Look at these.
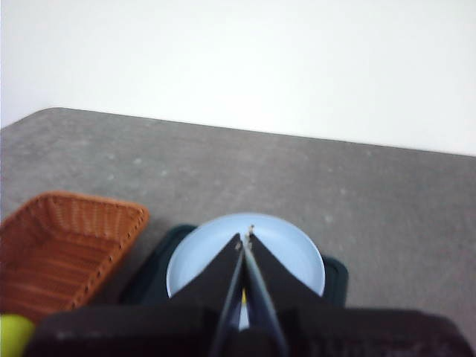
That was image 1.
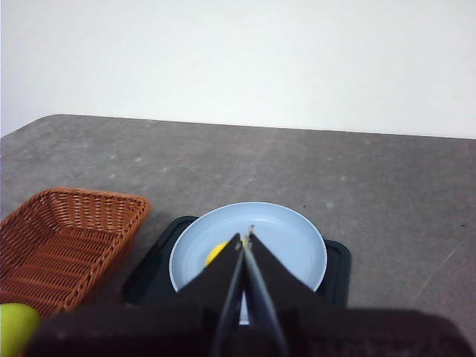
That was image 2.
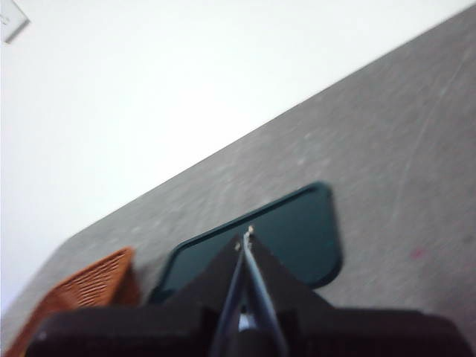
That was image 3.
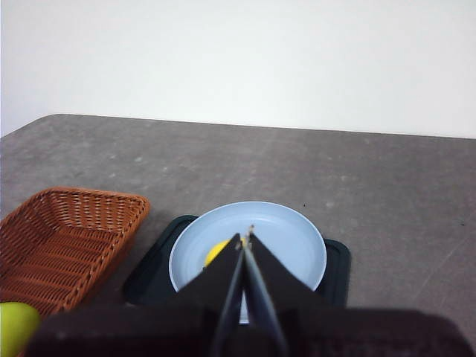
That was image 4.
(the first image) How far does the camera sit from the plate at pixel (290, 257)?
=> around 0.465m
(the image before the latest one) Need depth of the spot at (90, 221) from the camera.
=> around 1.013m
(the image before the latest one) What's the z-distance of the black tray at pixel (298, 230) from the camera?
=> around 0.381m
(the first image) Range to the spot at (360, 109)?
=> around 0.719m
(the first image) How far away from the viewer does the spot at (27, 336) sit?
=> around 0.336m
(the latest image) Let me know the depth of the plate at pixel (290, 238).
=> around 0.466m
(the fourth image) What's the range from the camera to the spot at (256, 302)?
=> around 0.099m
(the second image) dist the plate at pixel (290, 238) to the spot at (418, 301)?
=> around 0.168m
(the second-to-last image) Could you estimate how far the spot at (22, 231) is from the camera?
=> around 1.061m
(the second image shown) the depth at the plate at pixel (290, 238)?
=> around 0.466m
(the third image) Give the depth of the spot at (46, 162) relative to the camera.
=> around 0.926m
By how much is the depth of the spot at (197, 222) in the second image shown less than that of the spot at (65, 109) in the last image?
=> 0.496m
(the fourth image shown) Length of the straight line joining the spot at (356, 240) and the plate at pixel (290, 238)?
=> around 0.096m
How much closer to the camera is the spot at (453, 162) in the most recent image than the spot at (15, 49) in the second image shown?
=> 0.292m
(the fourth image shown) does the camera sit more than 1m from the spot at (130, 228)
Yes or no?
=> no
